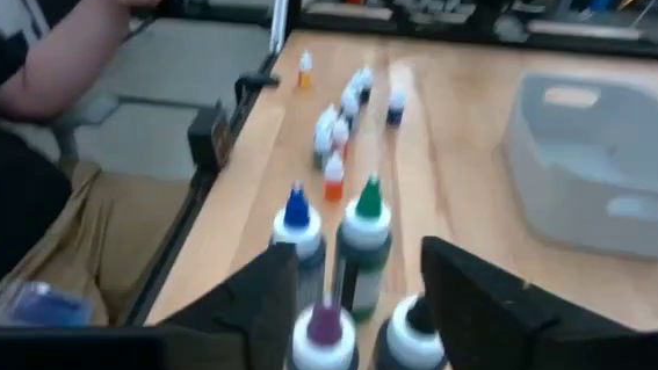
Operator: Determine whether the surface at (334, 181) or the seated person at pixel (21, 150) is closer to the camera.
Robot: The surface at (334, 181).
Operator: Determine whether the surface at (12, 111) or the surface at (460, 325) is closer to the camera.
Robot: The surface at (460, 325).
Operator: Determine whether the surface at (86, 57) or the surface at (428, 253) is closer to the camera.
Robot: The surface at (428, 253).
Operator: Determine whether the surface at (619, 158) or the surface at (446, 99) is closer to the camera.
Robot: The surface at (619, 158).
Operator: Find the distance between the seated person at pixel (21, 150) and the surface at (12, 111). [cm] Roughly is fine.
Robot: 14cm.
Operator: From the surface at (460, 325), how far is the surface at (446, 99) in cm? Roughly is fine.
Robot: 52cm.
